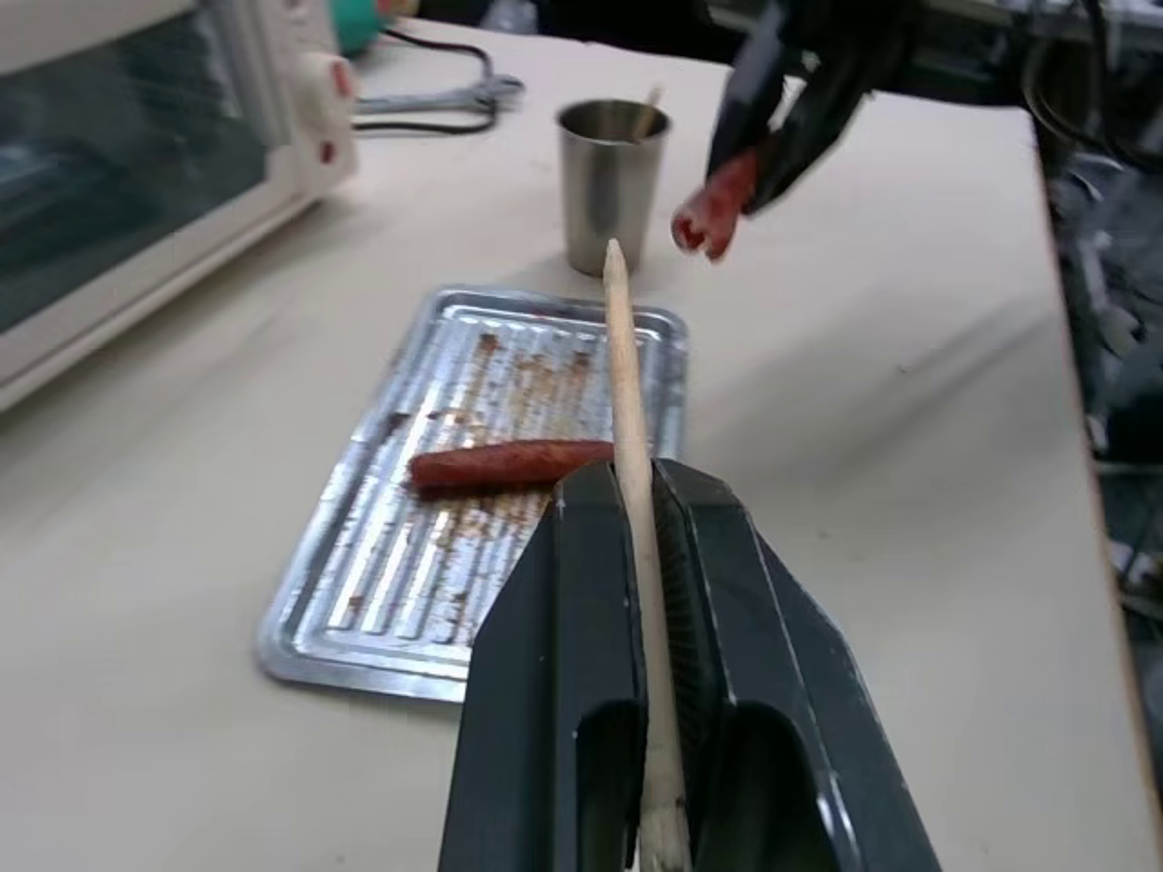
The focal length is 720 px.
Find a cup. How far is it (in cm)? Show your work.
Position in the image: (615, 180)
Opposite edges: (562, 186), (657, 180)
Size in pixels = sqrt((657 - 562)^2 + (186 - 180)^2) = 95 px
Real size: about 5.1 cm
Depth = focal length * real size / size in pixels = 720 * 5.1 / 95 = 38.7 cm
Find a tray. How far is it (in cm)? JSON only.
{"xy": [366, 598], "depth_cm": 25.3}
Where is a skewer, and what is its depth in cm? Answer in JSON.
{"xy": [626, 455], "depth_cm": 10.0}
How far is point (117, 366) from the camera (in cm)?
35.4
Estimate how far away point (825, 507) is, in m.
0.30
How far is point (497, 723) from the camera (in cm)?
5.9
